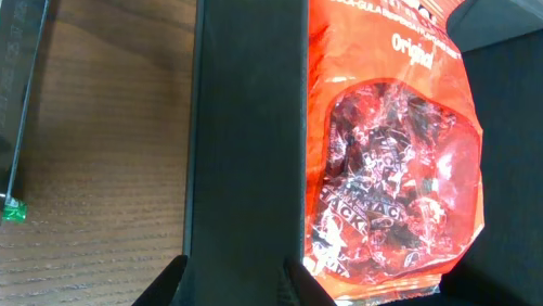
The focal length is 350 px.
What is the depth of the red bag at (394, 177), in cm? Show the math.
True size ≈ 12.7 cm
Opposite edges: (392, 299), (397, 0)
Size in the image = √((397 - 392)² + (299 - 0)²) = 299 px
Distance = focal length × true size / size in the image = 350 × 12.7 / 299 = 14.9 cm
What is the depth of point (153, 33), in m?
0.170
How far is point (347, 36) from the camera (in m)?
0.126
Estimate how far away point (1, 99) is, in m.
0.122
